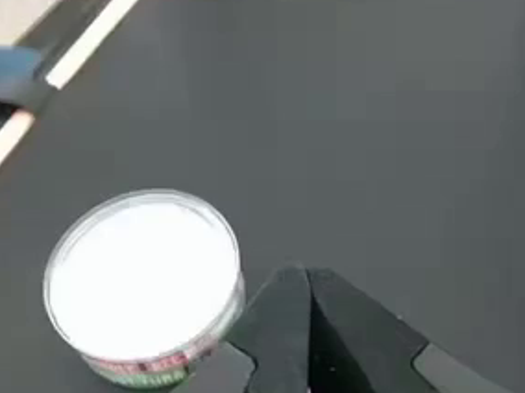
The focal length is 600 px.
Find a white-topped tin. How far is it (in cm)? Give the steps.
Location: (143, 281)
Endpoints: (78, 351), (217, 212)
Apparent span = √((217 − 78)² + (351 − 212)²) = 197 px
Actual span ≈ 8.3 cm
Depth = focal length × actual span ÷ apparent span = 600 × 8.3 ÷ 197 = 25.3 cm
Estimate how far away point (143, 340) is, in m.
0.241
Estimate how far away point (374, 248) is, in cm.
29.3
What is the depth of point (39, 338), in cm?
28.3
